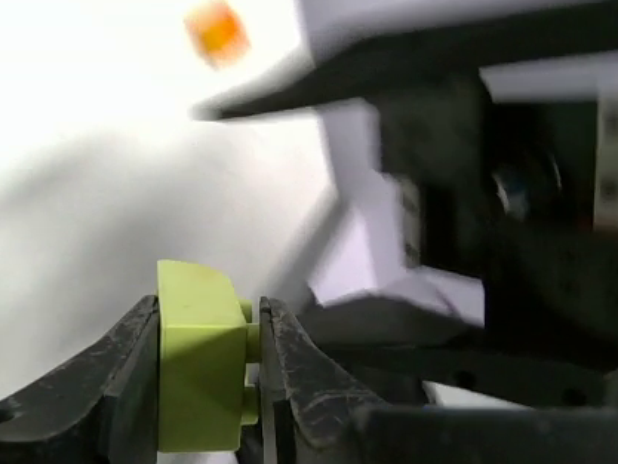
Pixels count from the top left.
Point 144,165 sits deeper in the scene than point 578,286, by 183 mm.
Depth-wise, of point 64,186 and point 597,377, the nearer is point 597,377.
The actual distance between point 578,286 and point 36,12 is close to 285 mm.
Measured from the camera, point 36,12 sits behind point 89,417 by 226 mm.
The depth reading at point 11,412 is 71 mm.
